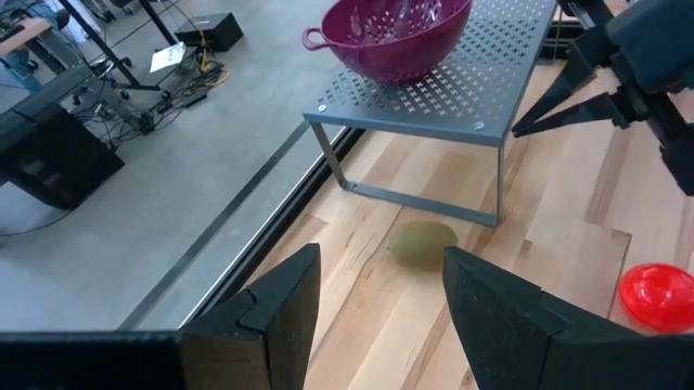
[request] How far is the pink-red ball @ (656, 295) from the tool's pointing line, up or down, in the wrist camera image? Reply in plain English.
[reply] To line the gripper up with the pink-red ball @ (656, 295) in its own frame, it must move 10.9 centimetres down.
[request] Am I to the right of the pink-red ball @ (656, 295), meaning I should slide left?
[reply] nope
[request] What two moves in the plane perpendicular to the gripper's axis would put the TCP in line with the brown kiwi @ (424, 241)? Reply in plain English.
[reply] In gripper coordinates, pointing the fingers straight at the brown kiwi @ (424, 241) calls for a shift of 6.4 centimetres right and 10.7 centimetres down.
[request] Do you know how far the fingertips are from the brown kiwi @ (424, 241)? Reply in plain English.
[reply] Distance from the claw tips to the brown kiwi @ (424, 241) is estimated at 25.6 centimetres.
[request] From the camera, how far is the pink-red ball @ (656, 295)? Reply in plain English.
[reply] The pink-red ball @ (656, 295) is at a depth of 27.3 centimetres.
